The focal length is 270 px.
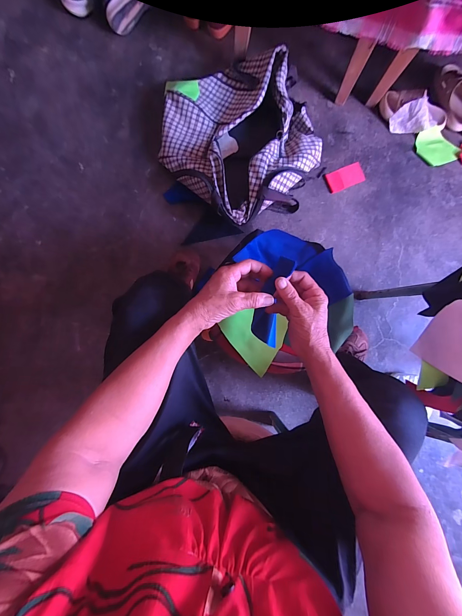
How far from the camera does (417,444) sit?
0.374m

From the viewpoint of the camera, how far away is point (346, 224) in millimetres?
868

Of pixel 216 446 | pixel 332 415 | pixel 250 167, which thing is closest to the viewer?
pixel 332 415

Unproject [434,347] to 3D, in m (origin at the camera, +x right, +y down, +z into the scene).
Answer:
(0.310, 0.061, 0.416)

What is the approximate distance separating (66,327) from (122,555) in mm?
657

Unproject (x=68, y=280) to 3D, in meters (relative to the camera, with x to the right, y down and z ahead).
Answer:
(-0.461, -0.079, 0.776)

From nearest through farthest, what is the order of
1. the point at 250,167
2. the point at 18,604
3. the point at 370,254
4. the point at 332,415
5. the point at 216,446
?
the point at 18,604 → the point at 332,415 → the point at 216,446 → the point at 250,167 → the point at 370,254

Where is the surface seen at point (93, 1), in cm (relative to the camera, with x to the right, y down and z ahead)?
(-41.8, -93.0, 82.8)

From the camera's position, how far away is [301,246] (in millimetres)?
548

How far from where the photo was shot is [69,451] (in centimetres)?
27.2

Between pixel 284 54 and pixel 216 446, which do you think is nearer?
pixel 216 446

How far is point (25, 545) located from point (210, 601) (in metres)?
0.140

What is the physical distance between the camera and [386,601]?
241 mm

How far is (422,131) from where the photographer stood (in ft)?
2.945

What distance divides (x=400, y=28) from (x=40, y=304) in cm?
109.9

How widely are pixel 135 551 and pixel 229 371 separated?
1.888 feet

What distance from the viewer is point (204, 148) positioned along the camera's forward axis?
2.587ft

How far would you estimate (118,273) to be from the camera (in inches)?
31.40

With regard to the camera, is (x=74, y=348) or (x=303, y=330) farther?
(x=74, y=348)

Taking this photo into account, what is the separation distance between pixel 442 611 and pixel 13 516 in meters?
0.341

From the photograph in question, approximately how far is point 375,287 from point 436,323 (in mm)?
468

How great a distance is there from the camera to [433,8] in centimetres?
54.8
